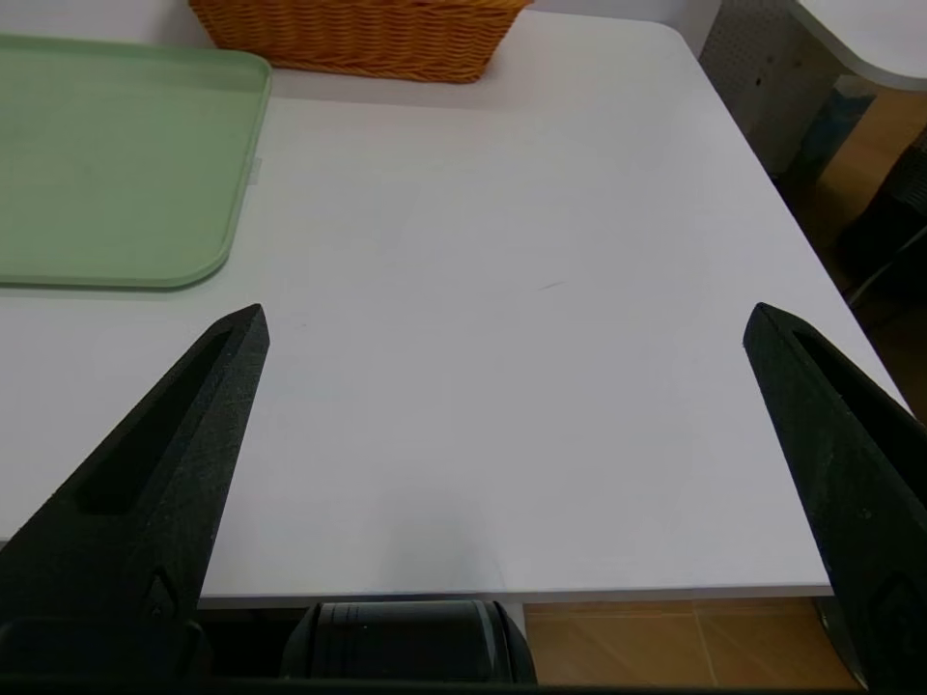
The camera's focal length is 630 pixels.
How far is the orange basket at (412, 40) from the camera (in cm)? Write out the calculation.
Real span ~ 23.4 cm
Edge pixels: (213, 41), (500, 41)
Span in the image = 500 - 213 = 287 px
Distance = focal length * real span / span in the image = 630 * 23.4 / 287 = 51.4 cm
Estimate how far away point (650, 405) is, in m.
0.341
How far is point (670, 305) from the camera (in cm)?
39.3
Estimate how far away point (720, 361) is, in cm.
36.7
